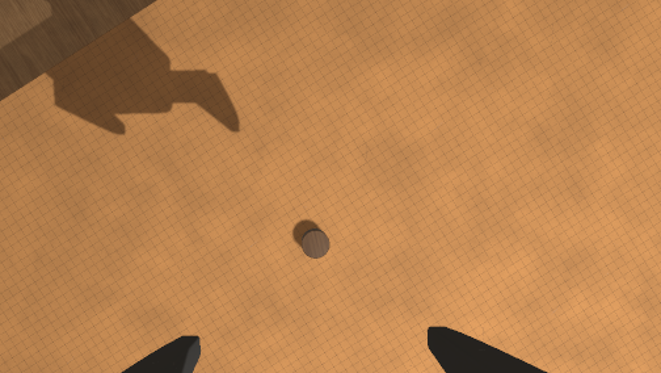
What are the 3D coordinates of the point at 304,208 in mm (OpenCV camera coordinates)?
(-28, 24, 405)

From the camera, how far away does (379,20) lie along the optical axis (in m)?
0.418

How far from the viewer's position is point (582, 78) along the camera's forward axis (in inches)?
17.07

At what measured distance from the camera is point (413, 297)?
1.348 feet

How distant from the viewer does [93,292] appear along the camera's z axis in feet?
1.257

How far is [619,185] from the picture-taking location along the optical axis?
1.420ft

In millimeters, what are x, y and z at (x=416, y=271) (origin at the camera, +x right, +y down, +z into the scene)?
(91, 92, 412)

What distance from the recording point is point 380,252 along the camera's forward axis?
41.0cm

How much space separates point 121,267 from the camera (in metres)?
0.386

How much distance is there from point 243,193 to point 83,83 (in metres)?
0.207

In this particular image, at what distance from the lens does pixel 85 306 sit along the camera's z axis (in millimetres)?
382

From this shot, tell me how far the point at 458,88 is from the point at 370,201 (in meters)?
0.152
